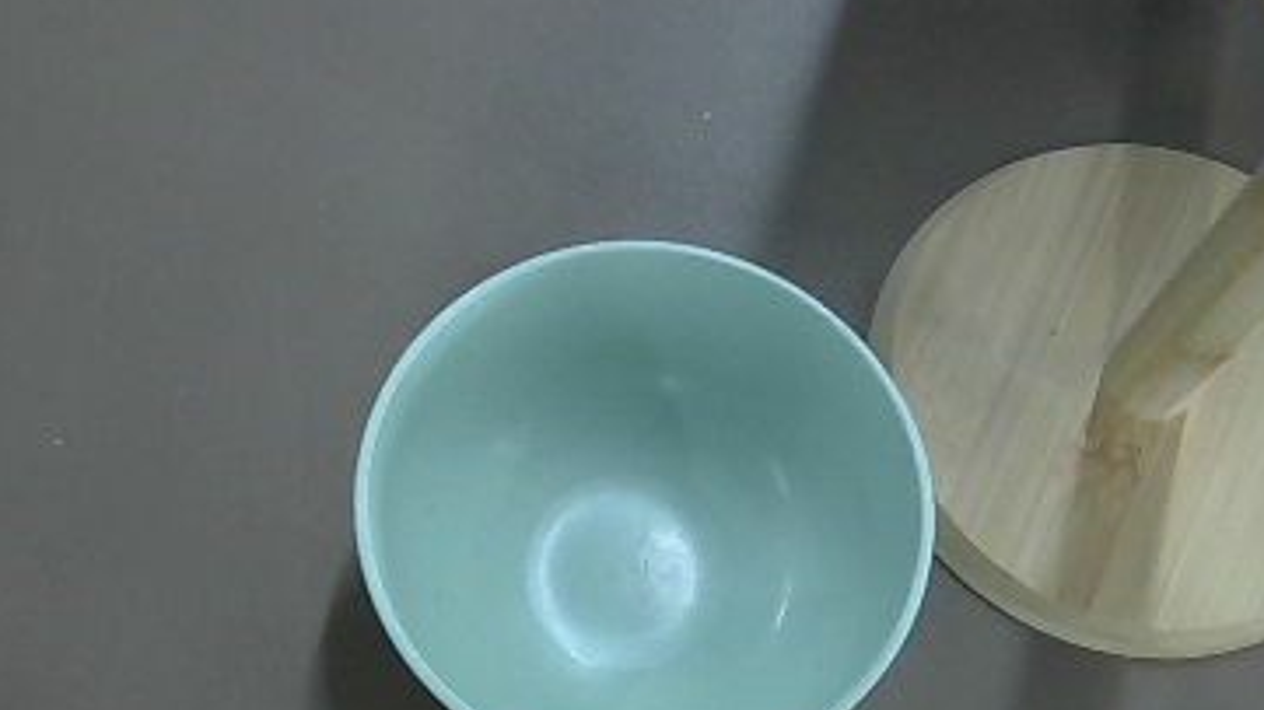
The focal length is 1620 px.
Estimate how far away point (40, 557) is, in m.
0.420
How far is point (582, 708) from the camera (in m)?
0.396
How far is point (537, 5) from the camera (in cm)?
47.9
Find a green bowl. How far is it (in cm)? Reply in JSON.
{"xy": [649, 484], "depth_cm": 42.5}
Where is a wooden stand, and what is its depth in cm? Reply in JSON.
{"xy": [1139, 344], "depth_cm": 41.3}
